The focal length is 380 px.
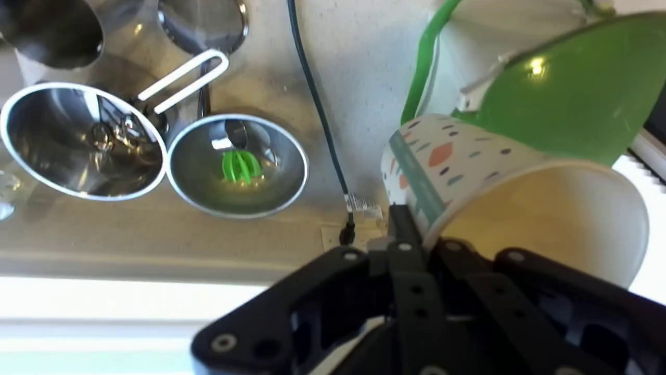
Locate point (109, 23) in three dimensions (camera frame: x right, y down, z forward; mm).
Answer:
(-194, -142, 327)

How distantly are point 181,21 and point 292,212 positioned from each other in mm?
387

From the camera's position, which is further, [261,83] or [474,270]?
[261,83]

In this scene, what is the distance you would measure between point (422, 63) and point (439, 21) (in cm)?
5.8

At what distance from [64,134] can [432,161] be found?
0.55m

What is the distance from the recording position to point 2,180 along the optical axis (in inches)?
21.38

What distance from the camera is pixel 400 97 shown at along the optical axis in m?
0.57

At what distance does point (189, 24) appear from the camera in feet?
1.44

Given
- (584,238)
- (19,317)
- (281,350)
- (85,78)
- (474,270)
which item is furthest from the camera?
(19,317)

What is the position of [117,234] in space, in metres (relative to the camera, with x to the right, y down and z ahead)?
(-0.359, 0.074, 0.630)

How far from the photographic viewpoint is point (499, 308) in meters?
0.09

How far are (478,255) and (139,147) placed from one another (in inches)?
21.59

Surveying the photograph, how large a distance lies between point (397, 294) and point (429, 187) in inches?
2.69

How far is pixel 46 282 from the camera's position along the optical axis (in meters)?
0.53

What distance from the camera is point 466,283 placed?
102mm

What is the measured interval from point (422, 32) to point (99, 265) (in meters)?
0.57

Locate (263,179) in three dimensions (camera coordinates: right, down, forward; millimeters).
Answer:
(-119, -15, 630)

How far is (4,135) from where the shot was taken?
1.415 feet

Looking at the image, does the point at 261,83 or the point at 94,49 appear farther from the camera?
the point at 261,83

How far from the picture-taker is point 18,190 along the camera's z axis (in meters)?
0.58

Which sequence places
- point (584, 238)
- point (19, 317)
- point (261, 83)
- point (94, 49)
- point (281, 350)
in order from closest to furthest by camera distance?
point (281, 350) < point (584, 238) < point (94, 49) < point (261, 83) < point (19, 317)

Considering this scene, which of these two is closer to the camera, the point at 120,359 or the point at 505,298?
the point at 505,298

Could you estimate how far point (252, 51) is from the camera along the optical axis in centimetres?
49.8
